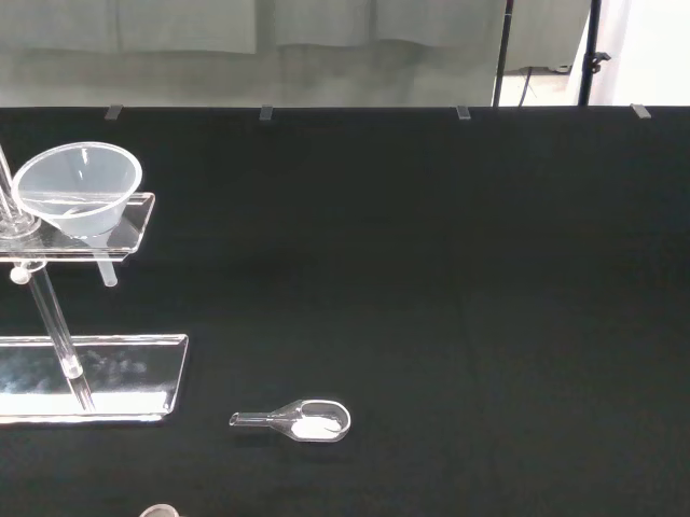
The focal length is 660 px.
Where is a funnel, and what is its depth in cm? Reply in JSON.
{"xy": [78, 185], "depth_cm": 51.7}
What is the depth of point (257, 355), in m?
0.653
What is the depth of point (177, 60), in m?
1.437
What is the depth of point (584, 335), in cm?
68.4
